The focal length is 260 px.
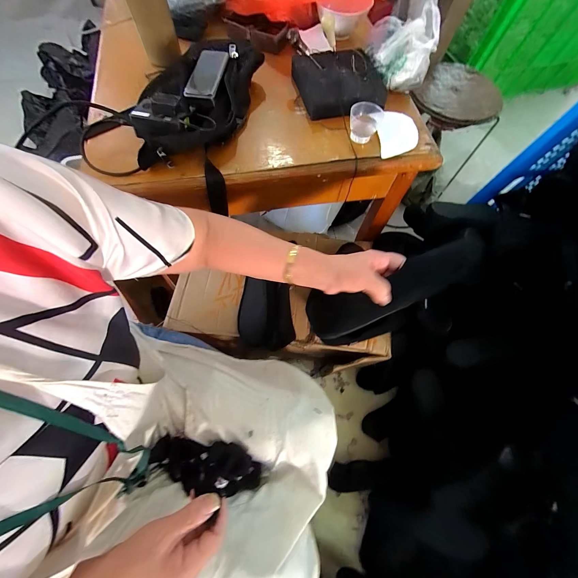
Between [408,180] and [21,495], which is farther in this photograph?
[408,180]

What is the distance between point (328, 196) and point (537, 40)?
156.7cm

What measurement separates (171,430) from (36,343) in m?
0.30

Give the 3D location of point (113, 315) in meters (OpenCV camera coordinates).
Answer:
(-0.186, 0.028, 0.272)

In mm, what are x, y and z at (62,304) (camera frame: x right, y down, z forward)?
(-191, 13, 216)

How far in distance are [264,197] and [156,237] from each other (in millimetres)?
253

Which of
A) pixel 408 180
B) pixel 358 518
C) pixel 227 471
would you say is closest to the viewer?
pixel 227 471

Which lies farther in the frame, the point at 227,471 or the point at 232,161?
the point at 232,161

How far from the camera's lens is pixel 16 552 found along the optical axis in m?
0.20

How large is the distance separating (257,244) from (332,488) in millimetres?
733

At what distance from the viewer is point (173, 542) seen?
0.26 metres

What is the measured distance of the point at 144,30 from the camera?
0.48 metres

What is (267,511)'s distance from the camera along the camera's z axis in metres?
0.39

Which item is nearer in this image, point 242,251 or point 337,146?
point 242,251

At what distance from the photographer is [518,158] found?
0.58 m

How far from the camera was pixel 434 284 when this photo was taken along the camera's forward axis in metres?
0.68

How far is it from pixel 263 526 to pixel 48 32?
261.9 centimetres

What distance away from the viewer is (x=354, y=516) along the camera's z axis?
28.61 inches

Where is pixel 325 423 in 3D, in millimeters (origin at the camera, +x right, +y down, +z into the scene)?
(59, 219, 417)

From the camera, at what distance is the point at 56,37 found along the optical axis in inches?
60.16

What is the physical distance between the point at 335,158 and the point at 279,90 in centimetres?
20.2

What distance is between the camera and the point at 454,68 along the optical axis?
0.78m

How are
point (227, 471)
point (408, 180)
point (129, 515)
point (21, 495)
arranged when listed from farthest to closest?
point (408, 180)
point (129, 515)
point (227, 471)
point (21, 495)
